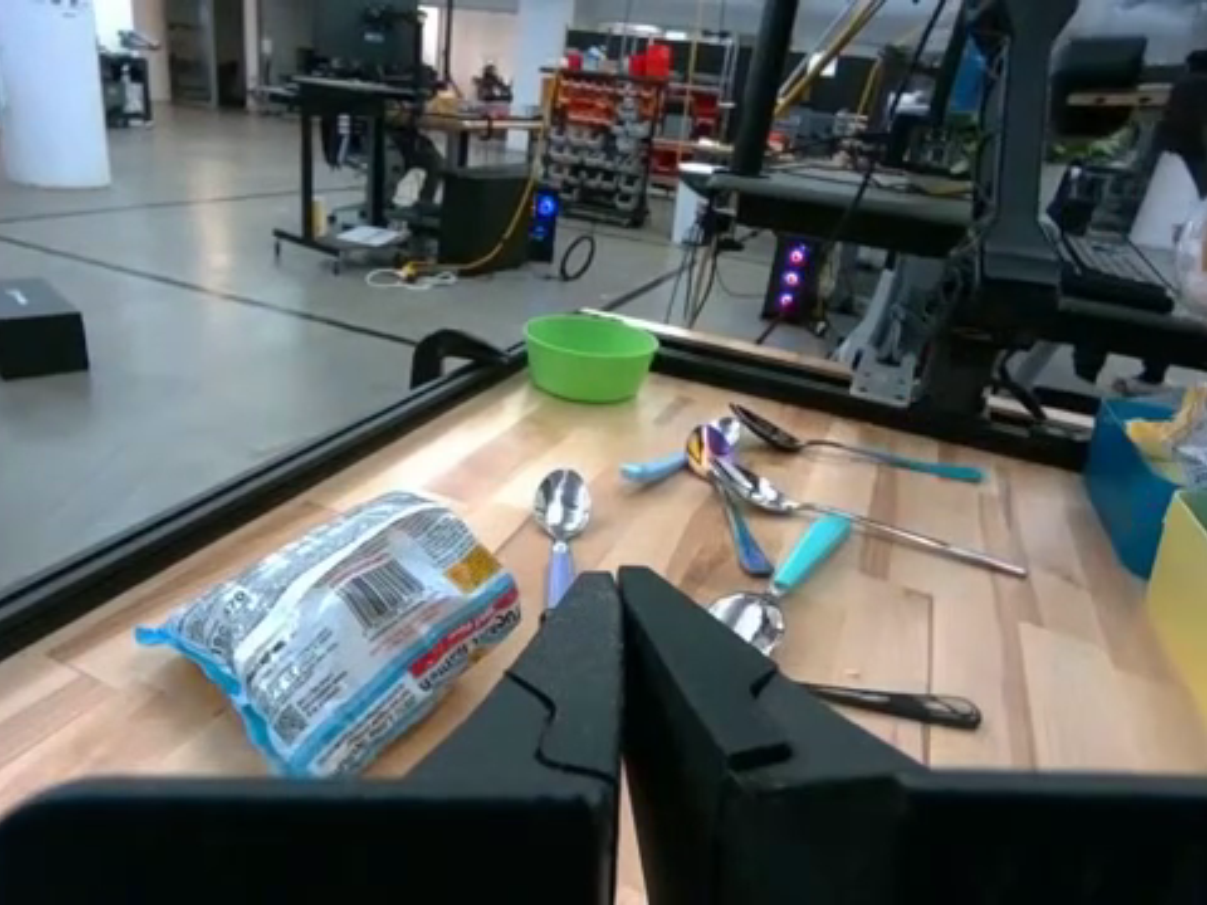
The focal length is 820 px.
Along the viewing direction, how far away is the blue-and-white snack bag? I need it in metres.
0.302 meters.

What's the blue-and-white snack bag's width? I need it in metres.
0.114 meters.

